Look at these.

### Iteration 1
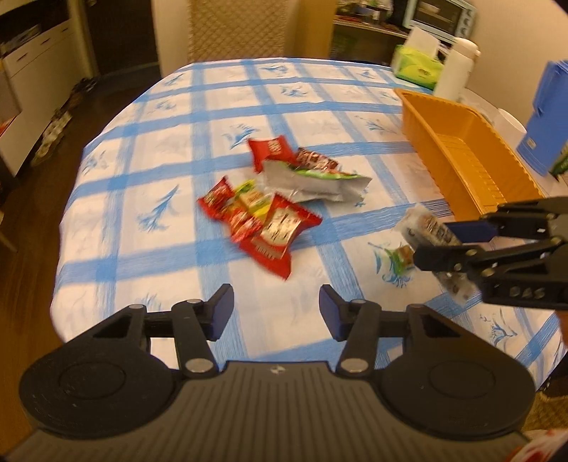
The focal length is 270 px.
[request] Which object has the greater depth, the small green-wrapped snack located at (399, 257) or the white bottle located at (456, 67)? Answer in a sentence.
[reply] The more distant is the white bottle.

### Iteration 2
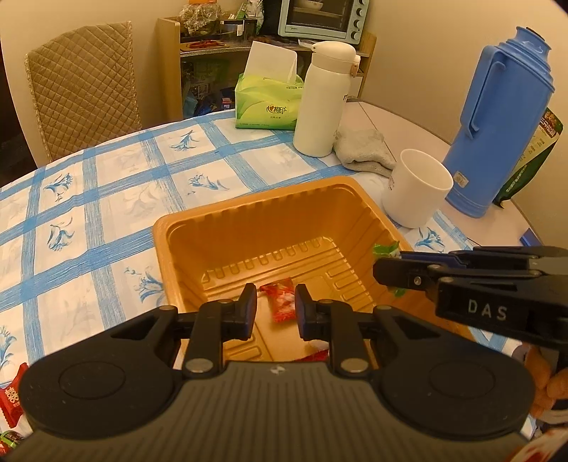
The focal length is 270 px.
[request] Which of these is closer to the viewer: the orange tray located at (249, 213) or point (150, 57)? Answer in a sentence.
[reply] That would be the orange tray located at (249, 213).

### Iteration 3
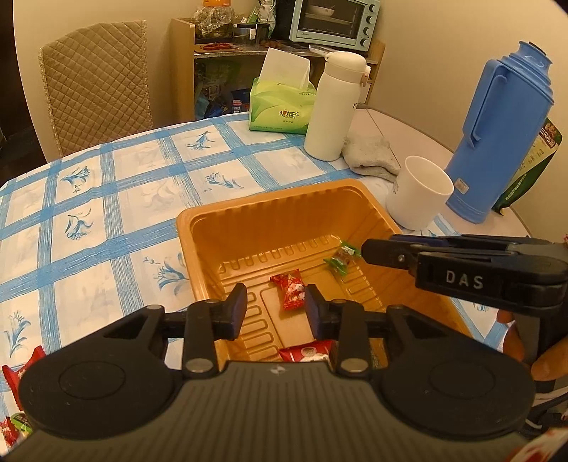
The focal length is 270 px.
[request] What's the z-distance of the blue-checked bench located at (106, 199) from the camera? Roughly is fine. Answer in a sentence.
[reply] The depth is 0.32 meters.
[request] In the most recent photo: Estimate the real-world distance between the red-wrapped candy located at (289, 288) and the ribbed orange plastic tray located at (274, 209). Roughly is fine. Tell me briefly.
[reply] ~0.08 meters

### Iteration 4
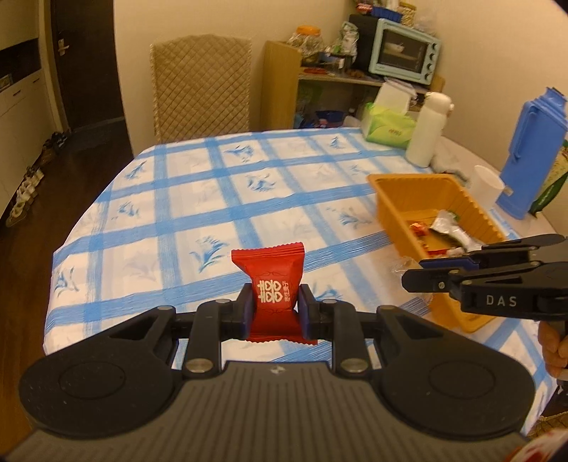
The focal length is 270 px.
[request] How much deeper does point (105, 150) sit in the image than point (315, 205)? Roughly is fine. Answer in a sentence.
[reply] I'd say 1.51 meters.
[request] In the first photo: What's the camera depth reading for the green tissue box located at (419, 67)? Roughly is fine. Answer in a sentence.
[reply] I'd say 0.53 meters.
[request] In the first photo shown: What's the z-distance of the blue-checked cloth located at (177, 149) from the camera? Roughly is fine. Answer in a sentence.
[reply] Its depth is about 0.33 meters.
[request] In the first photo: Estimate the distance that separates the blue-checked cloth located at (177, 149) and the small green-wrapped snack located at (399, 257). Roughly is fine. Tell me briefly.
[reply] Close to 0.30 meters.
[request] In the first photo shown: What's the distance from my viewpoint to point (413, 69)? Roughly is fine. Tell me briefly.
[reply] Somewhere near 0.53 meters.
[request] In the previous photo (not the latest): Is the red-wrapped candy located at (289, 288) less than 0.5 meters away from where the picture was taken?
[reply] Yep
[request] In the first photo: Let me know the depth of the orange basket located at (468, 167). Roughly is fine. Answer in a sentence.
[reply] The orange basket located at (468, 167) sits about 0.37 meters away.
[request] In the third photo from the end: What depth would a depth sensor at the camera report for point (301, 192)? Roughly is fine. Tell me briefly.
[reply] Maybe 0.26 meters.
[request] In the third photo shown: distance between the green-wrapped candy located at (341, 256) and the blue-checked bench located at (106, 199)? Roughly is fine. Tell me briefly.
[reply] Looks like 0.33 meters.
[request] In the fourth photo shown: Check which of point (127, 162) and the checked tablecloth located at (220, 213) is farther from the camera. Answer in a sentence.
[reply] That's point (127, 162).
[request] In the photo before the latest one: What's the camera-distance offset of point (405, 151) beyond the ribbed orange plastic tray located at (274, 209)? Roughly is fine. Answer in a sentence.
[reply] Depth difference is 0.27 meters.
